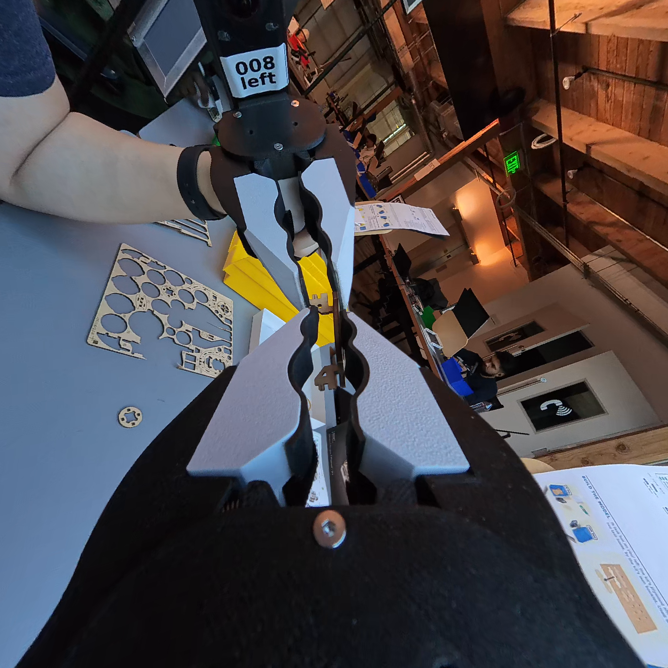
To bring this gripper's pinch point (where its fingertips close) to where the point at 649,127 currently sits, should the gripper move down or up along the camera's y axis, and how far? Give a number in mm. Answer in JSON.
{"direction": "up", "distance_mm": 2116}

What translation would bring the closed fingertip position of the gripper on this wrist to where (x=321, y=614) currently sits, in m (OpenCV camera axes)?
(0.000, 0.054, -0.112)

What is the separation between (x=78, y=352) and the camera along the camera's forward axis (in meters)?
0.287

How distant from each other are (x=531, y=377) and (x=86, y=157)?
498.0cm

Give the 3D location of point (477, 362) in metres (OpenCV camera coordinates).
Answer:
(1.193, 0.239, 2.335)

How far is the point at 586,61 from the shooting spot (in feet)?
10.427

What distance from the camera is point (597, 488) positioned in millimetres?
408

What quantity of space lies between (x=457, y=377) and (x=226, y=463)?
7.223ft

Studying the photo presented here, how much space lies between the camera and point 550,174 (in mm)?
4917

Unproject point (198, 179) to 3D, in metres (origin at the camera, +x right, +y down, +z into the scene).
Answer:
(-0.132, -0.151, 0.274)

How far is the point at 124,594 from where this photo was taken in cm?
4.3

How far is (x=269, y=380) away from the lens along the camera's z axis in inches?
3.46

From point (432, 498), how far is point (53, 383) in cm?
34.5

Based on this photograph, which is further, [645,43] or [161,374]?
[645,43]

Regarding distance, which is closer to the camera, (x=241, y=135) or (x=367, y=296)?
(x=241, y=135)

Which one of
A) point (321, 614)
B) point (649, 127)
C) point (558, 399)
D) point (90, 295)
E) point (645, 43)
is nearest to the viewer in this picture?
point (321, 614)

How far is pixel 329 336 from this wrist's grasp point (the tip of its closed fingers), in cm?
48.8

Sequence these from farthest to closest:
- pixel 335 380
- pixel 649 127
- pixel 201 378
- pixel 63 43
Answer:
pixel 649 127 > pixel 63 43 > pixel 201 378 > pixel 335 380

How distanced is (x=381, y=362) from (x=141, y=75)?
113.7 cm

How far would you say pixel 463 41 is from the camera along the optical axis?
12.292 feet

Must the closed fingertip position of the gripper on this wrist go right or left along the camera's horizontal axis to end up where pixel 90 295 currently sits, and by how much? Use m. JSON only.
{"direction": "left", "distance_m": 0.277}

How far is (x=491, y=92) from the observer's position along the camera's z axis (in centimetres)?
418.8

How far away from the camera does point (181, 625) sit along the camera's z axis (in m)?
0.040

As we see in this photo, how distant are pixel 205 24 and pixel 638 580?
2.184ft

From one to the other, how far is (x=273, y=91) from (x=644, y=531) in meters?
0.647

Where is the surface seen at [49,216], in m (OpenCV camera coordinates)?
(-0.324, -0.134, 0.319)

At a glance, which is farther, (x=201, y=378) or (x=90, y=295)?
(x=201, y=378)
